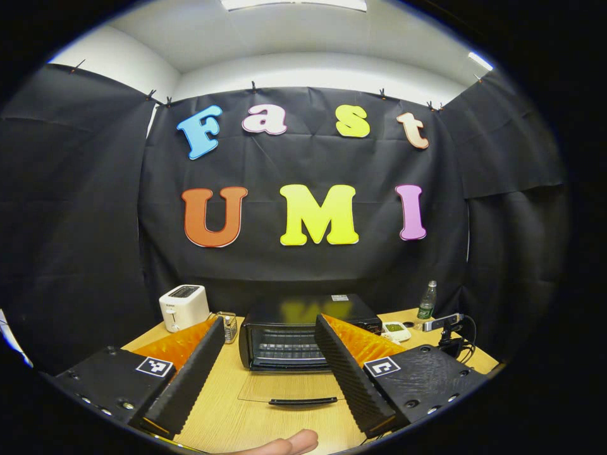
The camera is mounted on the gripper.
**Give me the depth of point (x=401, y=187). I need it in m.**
0.825m

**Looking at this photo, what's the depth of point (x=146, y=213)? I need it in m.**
0.686m

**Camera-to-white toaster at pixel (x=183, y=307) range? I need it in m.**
0.467m

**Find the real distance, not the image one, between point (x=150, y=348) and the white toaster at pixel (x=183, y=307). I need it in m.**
0.513m

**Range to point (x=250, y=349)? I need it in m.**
0.356m

